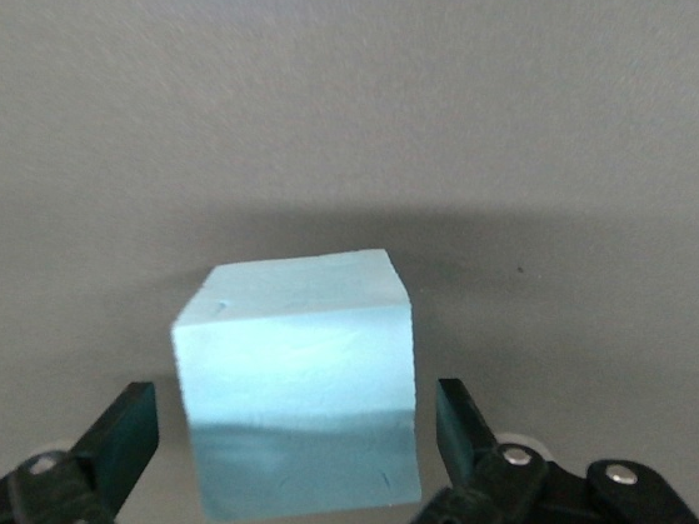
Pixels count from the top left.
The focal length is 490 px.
Q: Is the separation between the blue block at pixel (294, 350) and the tool tip below 9.3 cm?
A: Yes.
